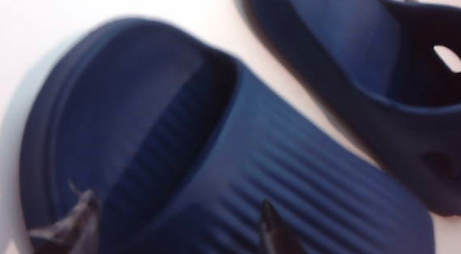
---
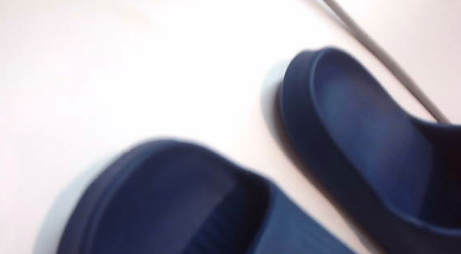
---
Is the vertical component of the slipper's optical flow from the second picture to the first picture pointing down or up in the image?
up
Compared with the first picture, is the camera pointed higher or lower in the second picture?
higher
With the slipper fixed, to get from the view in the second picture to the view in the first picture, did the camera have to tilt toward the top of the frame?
no
